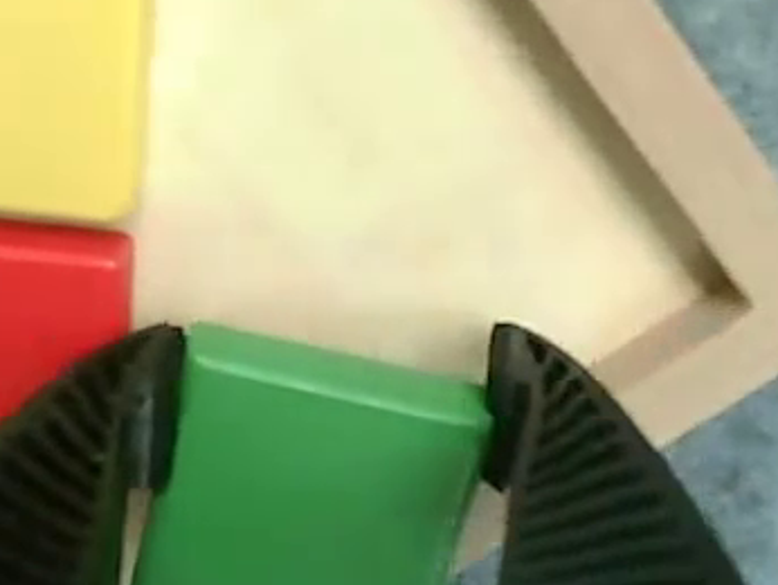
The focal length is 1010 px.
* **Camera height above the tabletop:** 113 mm.
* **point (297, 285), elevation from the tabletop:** 0 mm.
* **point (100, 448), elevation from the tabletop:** 28 mm.
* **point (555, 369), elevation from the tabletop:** 19 mm.
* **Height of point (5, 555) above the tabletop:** 42 mm.
